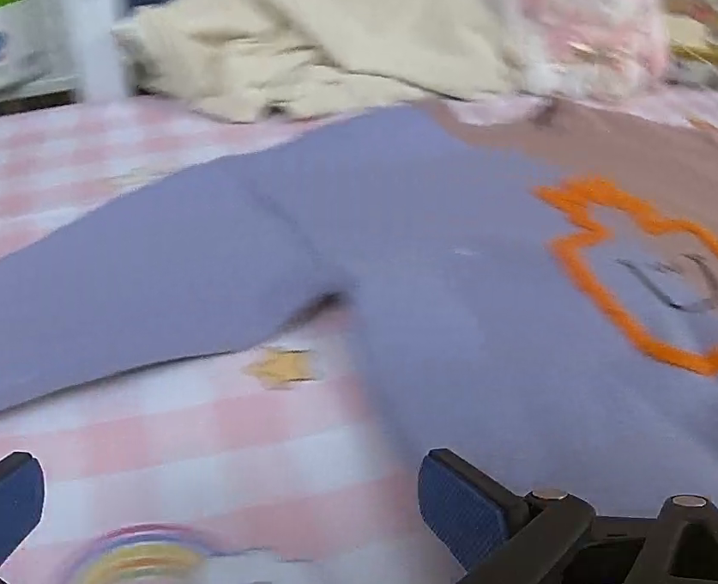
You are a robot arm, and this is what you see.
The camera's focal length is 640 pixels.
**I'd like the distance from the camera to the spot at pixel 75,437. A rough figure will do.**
Approximately 0.22 meters

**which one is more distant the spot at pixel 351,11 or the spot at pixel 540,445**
The spot at pixel 351,11

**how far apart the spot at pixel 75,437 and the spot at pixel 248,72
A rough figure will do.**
Approximately 0.33 meters

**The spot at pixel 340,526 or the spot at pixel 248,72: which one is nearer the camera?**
The spot at pixel 340,526

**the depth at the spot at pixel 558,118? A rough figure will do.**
Approximately 0.48 meters

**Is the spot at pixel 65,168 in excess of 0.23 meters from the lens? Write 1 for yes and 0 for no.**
1

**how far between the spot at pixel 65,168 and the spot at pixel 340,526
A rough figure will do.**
Approximately 0.32 meters

